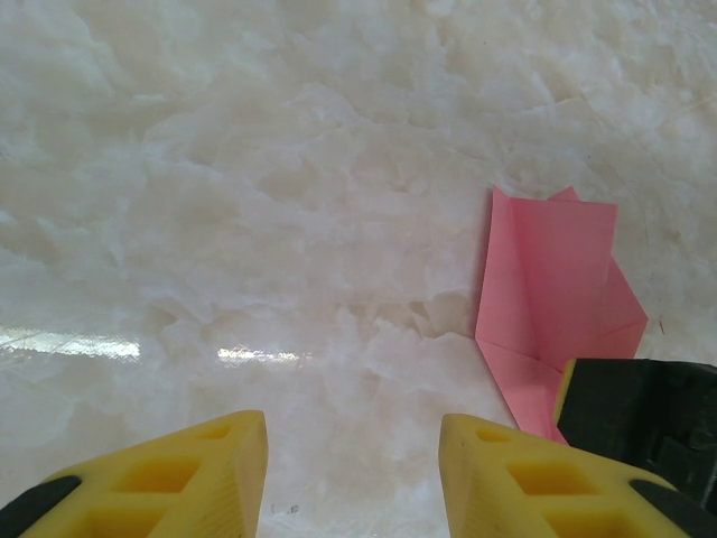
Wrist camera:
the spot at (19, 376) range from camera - 181 mm
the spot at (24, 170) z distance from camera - 192 mm
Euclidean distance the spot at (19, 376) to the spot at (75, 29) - 161 mm
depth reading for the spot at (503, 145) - 288 mm
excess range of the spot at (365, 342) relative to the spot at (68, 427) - 51 mm
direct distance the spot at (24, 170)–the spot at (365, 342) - 178 mm
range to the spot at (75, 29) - 207 mm
